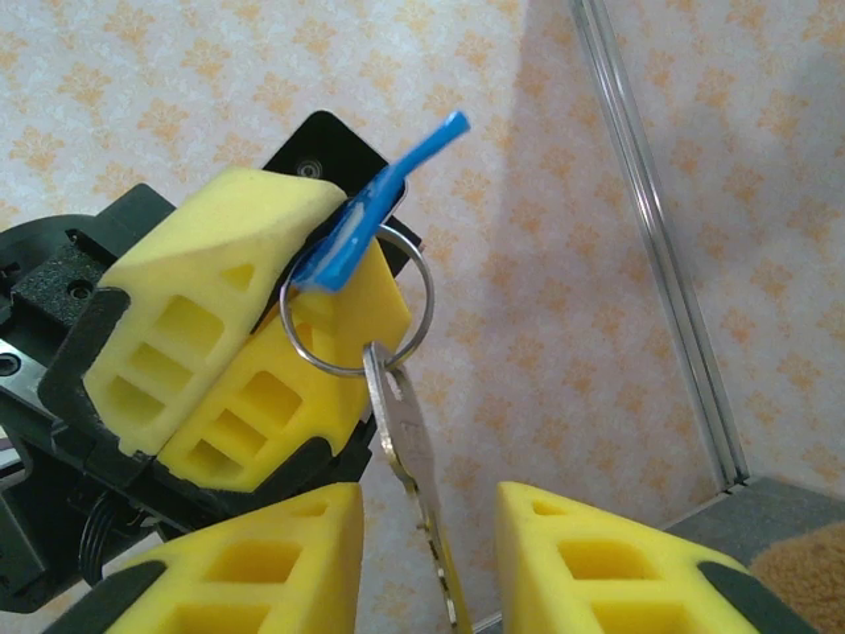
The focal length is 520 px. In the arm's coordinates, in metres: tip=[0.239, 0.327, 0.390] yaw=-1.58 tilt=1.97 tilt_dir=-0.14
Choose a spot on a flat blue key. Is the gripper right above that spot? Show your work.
Flat blue key: pixel (363, 218)
Spot straight below the gripper: (429, 506)
Gap right in the picture ≈ 0.005 m, after correcting for the viewing angle (in raw pixels, the point is left of the landing spot)
Gap up in the picture ≈ -0.021 m, after correcting for the viewing angle (in raw pixels, the point is above the landing spot)
Picture right, in the arm's axes = (cos(yaw), sin(yaw)) = (cos(-1.58), sin(-1.58)) = (-0.009, -1.000)
Picture up, in the arm's axes = (-sin(yaw), cos(yaw)) = (1.000, -0.009)
Move = gap right · picture right + gap up · picture up = 0.005 · (-0.009, -1.000) + (-0.021) · (1.000, -0.009) = (-0.021, -0.005) m
New position = tip + move = (0.239, 0.327) + (-0.021, -0.005) = (0.218, 0.322) m
Length of the move = √((-0.021)² + (-0.005)²) = 0.022 m
Lined up (within 0.02 m)? 0.022 ≥ 0.02, so no
